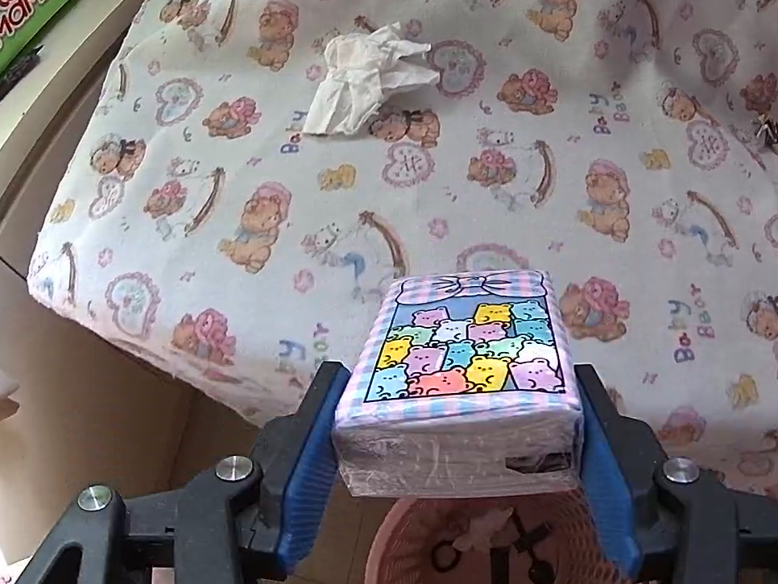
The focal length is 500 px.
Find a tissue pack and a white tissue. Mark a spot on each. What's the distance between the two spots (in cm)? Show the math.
Tissue pack: pixel (462, 400), depth: about 9.7 cm
White tissue: pixel (368, 70), depth: about 24.7 cm
Offset in the image plane: about 13.2 cm
Depth offset = 24.7 - 9.7 = 15.0 cm
Distance = sqrt(offset in the image plane^2 + depth offset^2) = sqrt(13.2^2 + 15.0^2) = 20.0 cm
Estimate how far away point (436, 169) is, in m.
0.240
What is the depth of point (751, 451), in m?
0.198
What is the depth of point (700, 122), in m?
0.251
